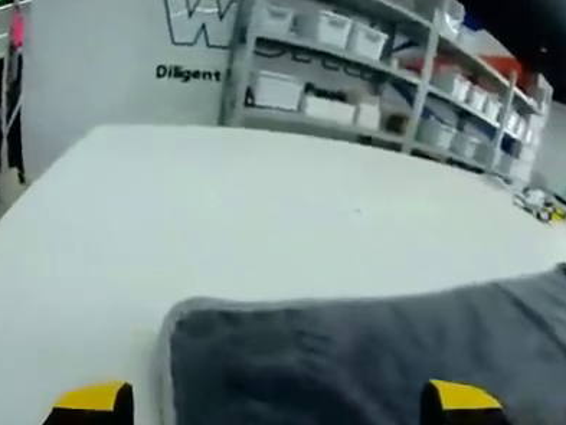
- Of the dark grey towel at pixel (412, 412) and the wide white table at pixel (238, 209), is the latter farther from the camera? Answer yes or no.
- Yes.
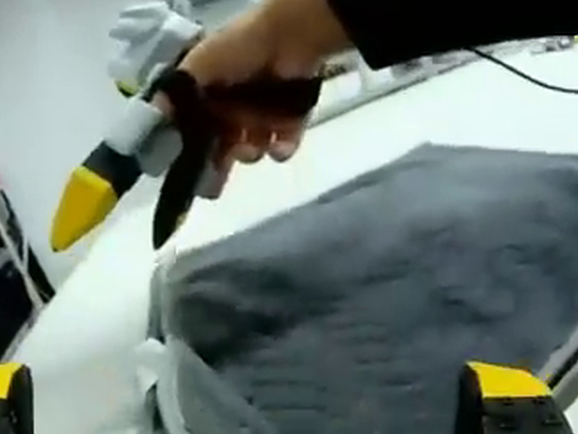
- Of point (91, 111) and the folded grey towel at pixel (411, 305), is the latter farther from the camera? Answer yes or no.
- No.
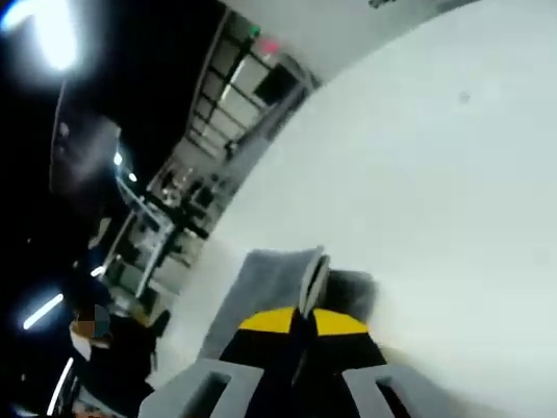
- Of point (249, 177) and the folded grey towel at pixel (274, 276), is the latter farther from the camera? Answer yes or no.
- No.
